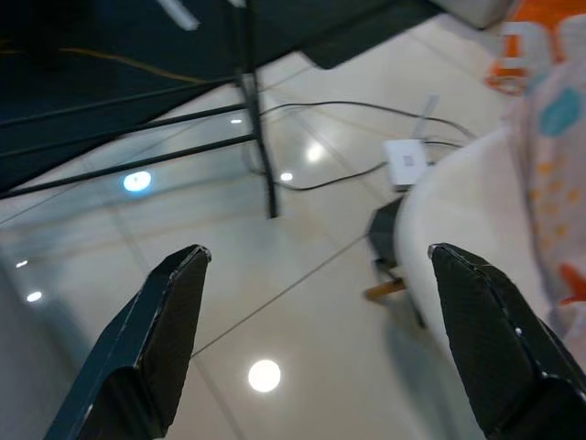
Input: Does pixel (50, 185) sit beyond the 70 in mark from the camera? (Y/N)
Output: N
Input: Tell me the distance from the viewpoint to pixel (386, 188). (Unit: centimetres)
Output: 103.5 cm, roughly.
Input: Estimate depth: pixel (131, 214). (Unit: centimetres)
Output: Roughly 98.1 cm.
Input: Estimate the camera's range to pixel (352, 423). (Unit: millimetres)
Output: It's 784 mm away.
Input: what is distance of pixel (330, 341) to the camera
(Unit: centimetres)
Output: Roughly 85.7 cm from the viewpoint.
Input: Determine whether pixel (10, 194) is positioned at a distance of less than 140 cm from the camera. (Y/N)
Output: Y
